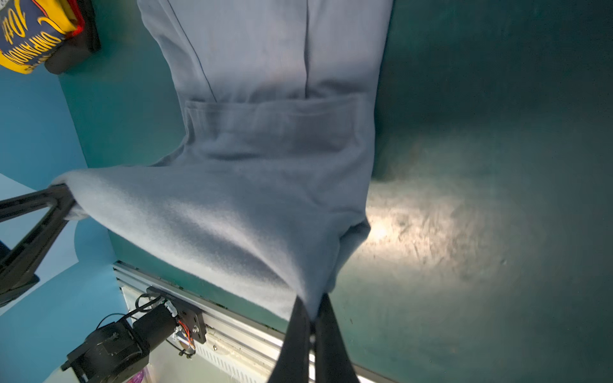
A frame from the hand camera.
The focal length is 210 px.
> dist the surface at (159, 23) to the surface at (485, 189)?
35.8 centimetres.
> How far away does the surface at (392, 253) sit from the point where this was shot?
19.6 centimetres.
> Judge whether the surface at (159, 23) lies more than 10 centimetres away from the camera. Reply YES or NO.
YES.
